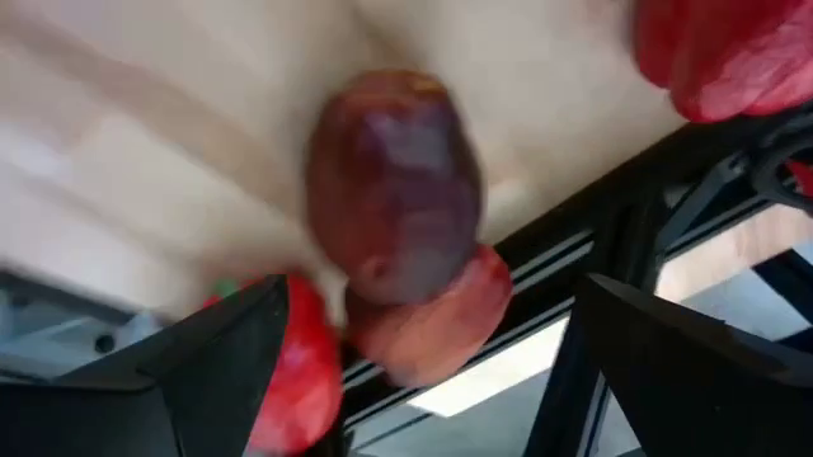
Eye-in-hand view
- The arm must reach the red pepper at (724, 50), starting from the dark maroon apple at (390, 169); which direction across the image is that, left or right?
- Right
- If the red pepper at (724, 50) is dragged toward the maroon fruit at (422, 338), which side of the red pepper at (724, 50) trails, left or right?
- Right
